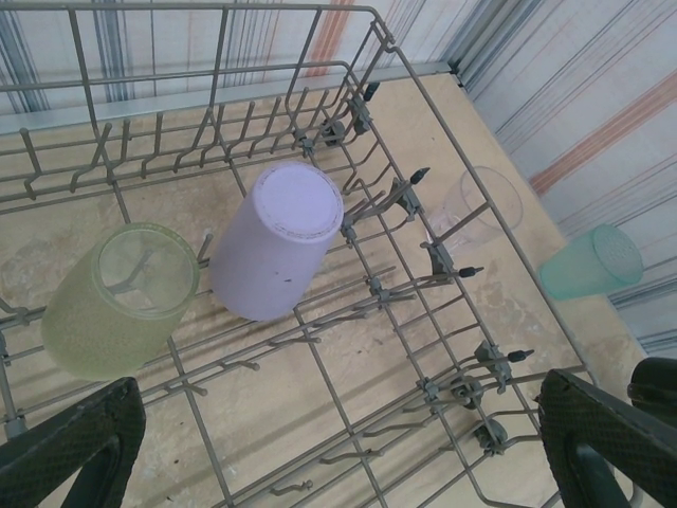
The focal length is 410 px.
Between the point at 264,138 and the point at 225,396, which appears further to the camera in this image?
the point at 264,138

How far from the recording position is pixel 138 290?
0.220 m

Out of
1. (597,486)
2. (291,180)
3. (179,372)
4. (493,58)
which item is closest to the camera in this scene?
(597,486)

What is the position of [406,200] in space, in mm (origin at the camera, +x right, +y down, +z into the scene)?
(74, -52, 420)

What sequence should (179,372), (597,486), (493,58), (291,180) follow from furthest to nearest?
(493,58), (179,372), (291,180), (597,486)

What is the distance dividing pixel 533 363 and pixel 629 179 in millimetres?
313

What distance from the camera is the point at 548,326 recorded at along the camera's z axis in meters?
0.525

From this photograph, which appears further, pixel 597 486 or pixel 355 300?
pixel 355 300

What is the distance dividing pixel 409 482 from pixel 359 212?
26.6 centimetres

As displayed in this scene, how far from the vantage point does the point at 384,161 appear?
54.7cm

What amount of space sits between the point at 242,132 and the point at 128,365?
0.895 ft

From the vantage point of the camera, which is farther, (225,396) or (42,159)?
(42,159)

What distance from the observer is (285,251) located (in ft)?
0.841

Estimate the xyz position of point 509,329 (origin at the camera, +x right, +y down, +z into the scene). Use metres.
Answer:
(0.214, 0.095, 0.501)

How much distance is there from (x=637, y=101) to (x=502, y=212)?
270 millimetres

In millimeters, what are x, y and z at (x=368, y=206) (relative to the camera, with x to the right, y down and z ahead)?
(37, -48, 447)

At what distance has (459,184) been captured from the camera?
0.445m

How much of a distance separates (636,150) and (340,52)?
434 mm

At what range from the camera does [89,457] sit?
7.5cm

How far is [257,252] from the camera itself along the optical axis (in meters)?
0.270

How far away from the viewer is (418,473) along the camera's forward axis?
1.277 feet

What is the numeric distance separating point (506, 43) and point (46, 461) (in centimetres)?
77.6

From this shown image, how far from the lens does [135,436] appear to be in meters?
0.091
